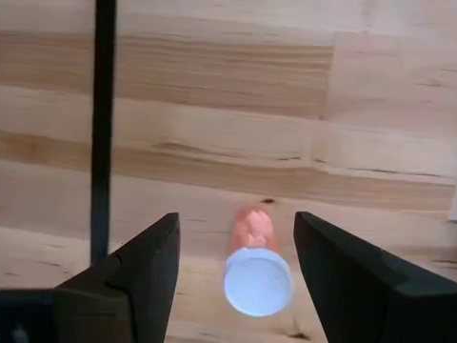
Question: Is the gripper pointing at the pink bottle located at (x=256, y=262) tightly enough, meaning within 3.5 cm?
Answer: yes

